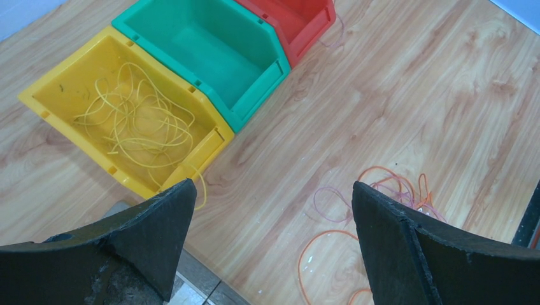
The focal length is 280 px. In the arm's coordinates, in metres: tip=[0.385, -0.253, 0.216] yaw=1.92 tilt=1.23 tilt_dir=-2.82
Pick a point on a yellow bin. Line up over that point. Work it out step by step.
Yellow bin: pixel (132, 114)
Going straight down, the gripper lands at: (257, 223)
Gap right in the picture ≈ -0.167 m
Gap up in the picture ≈ 0.132 m
Picture right, in the arm's axes = (cos(yaw), sin(yaw)) = (cos(1.92), sin(1.92)) = (-0.342, 0.940)
Picture up, in the arm's axes = (-sin(yaw), cos(yaw)) = (-0.940, -0.342)
Move = gap right × picture right + gap up × picture up = -0.167 × (-0.342, 0.940) + 0.132 × (-0.940, -0.342) = (-0.067, -0.202) m
New position = tip + move = (0.385, -0.253) + (-0.067, -0.202) = (0.318, -0.455) m
Length of the move = √((-0.067)² + (-0.202)²) = 0.213 m
Lined up to begin with (within 0.02 m)? 0.213 ≥ 0.02, so no
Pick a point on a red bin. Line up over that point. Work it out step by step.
Red bin: pixel (300, 18)
Going straight down, the gripper lands at: (257, 223)
Gap right in the picture ≈ 0.057 m
Gap up in the picture ≈ 0.317 m
Picture right, in the arm's axes = (cos(yaw), sin(yaw)) = (cos(1.92), sin(1.92)) = (-0.342, 0.940)
Picture up, in the arm's axes = (-sin(yaw), cos(yaw)) = (-0.940, -0.342)
Move = gap right × picture right + gap up × picture up = 0.057 × (-0.342, 0.940) + 0.317 × (-0.940, -0.342) = (-0.317, -0.055) m
New position = tip + move = (0.385, -0.253) + (-0.317, -0.055) = (0.068, -0.308) m
Length of the move = √((-0.317)² + (-0.055)²) = 0.322 m
Lined up to begin with (within 0.02 m)? 0.322 ≥ 0.02, so no
